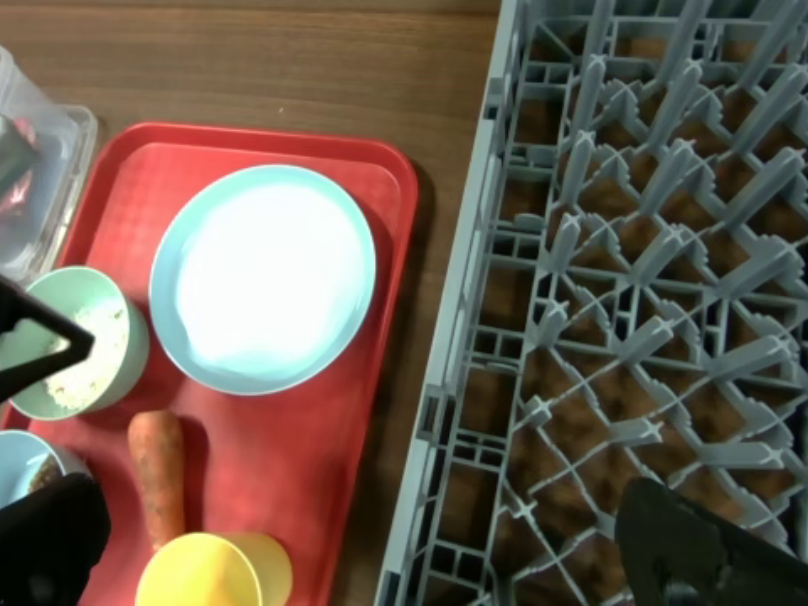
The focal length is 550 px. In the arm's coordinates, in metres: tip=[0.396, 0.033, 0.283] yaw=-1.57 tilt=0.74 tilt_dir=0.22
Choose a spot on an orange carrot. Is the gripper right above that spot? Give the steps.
Orange carrot: at (155, 440)
Going straight down, the gripper lands at: (434, 476)
Gap right in the image ~ -0.198 m
Gap up in the image ~ 0.021 m
Image right, in the arm's axes = (cos(yaw), sin(yaw)) = (cos(-1.57), sin(-1.57)) = (0.001, -1.000)
Image up, in the arm's axes = (-sin(yaw), cos(yaw)) = (1.000, 0.001)
Move = gap right * image right + gap up * image up = -0.198 * (0.001, -1.000) + 0.021 * (1.000, 0.001) = (0.021, 0.198) m
Goal = tip + move = (0.396, 0.033) + (0.021, 0.198) = (0.417, 0.231) m
Length of the move = sqrt(0.021**2 + 0.198**2) = 0.199 m
Lined up (within 0.02 m)? 0.199 >= 0.02, so no
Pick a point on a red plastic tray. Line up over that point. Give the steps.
Red plastic tray: at (271, 445)
Going straight down, the gripper lands at: (434, 476)
Gap right in the image ~ -0.124 m
Gap up in the image ~ 0.019 m
Image right, in the arm's axes = (cos(yaw), sin(yaw)) = (cos(-1.57), sin(-1.57)) = (0.001, -1.000)
Image up, in the arm's axes = (-sin(yaw), cos(yaw)) = (1.000, 0.001)
Move = gap right * image right + gap up * image up = -0.124 * (0.001, -1.000) + 0.019 * (1.000, 0.001) = (0.019, 0.124) m
Goal = tip + move = (0.396, 0.033) + (0.019, 0.124) = (0.415, 0.157) m
Length of the move = sqrt(0.019**2 + 0.124**2) = 0.125 m
Lined up to begin with (within 0.02 m)? 0.125 >= 0.02, so no
